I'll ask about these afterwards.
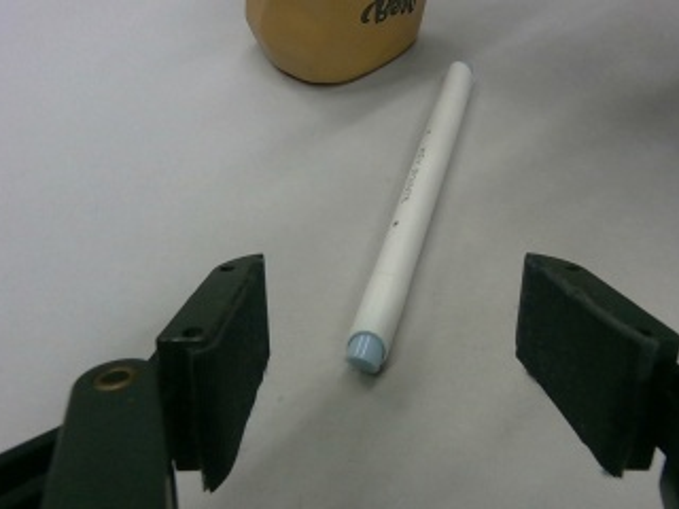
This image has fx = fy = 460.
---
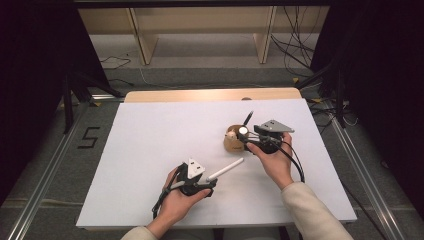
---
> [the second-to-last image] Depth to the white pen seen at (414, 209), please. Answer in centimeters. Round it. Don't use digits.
Sixteen centimetres
